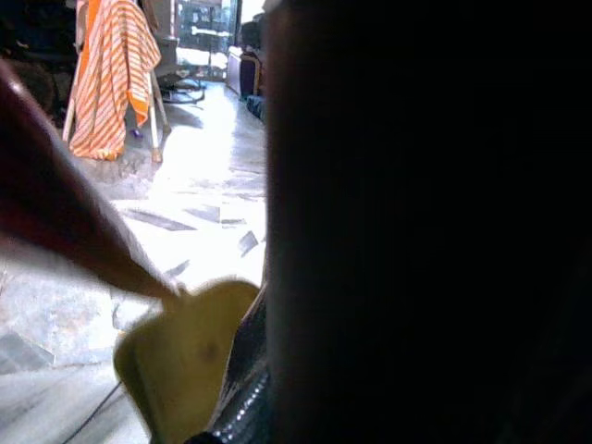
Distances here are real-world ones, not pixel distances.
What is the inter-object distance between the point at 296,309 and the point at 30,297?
1352mm

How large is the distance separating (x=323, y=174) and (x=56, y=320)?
125.9cm

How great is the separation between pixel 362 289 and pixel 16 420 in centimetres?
108.2

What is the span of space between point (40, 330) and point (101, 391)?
0.928 feet

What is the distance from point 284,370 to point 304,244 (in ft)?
0.078

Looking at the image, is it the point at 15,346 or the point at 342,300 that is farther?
the point at 15,346

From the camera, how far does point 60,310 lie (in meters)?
1.104

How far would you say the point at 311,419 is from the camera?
6.6 cm

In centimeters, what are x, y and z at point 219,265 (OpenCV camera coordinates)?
(-27.6, 17.8, 138.6)

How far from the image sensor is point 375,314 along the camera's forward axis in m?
0.061

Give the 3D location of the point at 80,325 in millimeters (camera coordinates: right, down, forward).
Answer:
(-608, 305, 1067)

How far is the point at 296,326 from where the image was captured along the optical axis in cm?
6.5

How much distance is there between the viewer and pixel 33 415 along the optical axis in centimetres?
84.6

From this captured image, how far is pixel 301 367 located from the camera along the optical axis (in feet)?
0.214

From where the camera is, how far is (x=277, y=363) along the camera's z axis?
0.222ft

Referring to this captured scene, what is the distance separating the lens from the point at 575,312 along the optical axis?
0.179ft

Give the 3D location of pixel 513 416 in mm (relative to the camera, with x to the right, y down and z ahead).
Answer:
(36, 33, 62)

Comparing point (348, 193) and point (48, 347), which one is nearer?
point (348, 193)

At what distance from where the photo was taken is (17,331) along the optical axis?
102.4 cm

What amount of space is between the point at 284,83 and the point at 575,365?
6.1 cm
